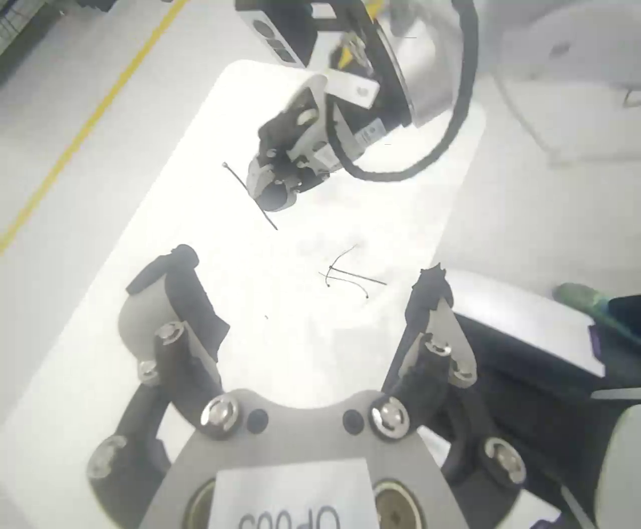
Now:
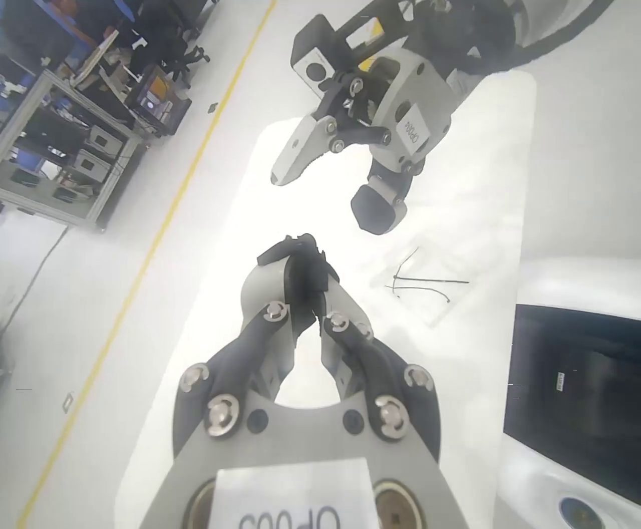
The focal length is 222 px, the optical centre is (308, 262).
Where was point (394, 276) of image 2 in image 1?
[330, 266]
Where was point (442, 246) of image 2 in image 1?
[375, 249]
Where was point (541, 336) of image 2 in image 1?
hidden
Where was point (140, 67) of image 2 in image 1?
out of view
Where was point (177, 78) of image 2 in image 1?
out of view
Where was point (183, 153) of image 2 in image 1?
[118, 44]
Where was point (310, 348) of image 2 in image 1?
[239, 318]
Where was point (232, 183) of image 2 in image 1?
[182, 109]
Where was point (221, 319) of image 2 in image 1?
hidden
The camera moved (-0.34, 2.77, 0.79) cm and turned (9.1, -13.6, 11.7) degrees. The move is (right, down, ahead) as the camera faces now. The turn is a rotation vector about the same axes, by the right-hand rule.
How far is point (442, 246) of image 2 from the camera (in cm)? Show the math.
Same point in image 1: (375, 249)
Lens distortion: small
Without the rotation = (375, 249) rotated by (-9.1, 13.6, -11.7) degrees = (437, 264)
Shift in y = 264 - 246 = 18 px
Pixels from centre = 264 - 262 = 2 px
Depth = (focal length · move down - pixels from centre · move ahead) / shift = (222 · 2.77 - 2 · 0.79) / 18 = (614.94 - 1.58) / 18 = 613.36 / 18 = 34.1 cm
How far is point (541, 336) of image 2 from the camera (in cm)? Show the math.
Same point in image 1: hidden, so can't triangulate
Estimated depth ≈ 49.7 cm
